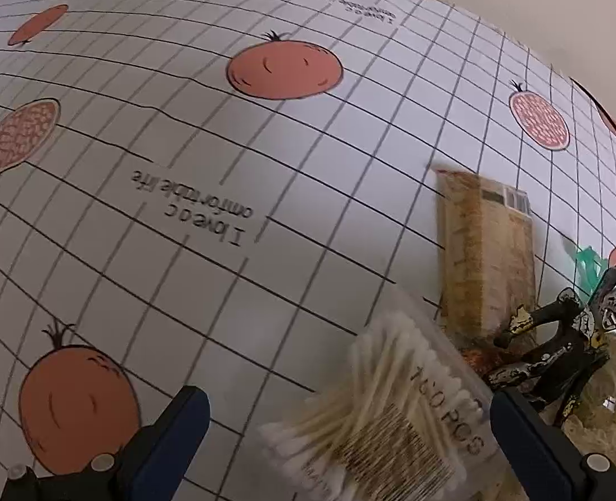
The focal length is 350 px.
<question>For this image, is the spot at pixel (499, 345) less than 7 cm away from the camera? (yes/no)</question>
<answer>no</answer>
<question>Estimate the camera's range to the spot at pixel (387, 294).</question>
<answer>roughly 15.0 cm</answer>
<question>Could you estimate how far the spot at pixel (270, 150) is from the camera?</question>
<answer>roughly 17.0 cm</answer>
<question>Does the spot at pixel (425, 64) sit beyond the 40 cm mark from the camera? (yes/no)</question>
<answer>no</answer>
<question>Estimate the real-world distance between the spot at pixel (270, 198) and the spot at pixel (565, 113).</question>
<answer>roughly 27.5 cm</answer>
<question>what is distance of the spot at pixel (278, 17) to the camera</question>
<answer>roughly 21.5 cm</answer>
